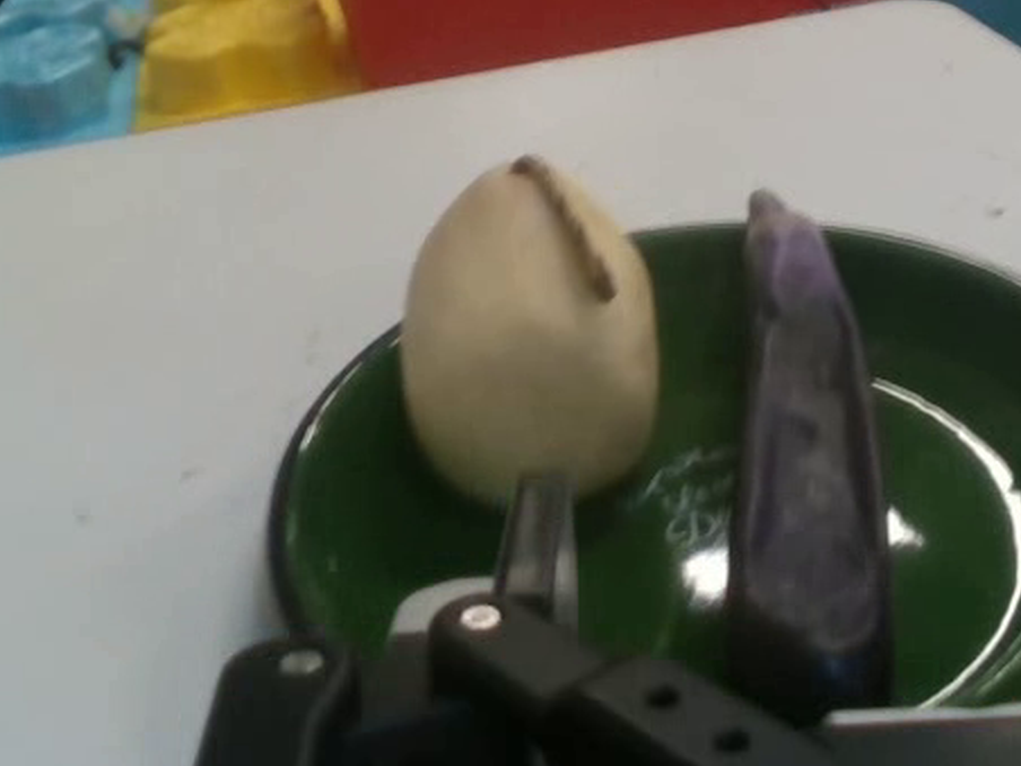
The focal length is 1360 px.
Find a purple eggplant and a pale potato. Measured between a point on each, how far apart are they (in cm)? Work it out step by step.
Purple eggplant: at (807, 444), depth ≈ 32.4 cm
Pale potato: at (529, 337), depth ≈ 32.8 cm
Offset in the image plane ≈ 7.1 cm
Depth offset = 32.8 - 32.4 = 0.4 cm
Straight-line distance = √(offset in the image plane² + depth offset²) = √(7.1² + 0.4²) = 7.1 cm
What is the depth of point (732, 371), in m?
0.415
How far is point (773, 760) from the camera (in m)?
0.101
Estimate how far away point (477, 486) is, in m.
0.348
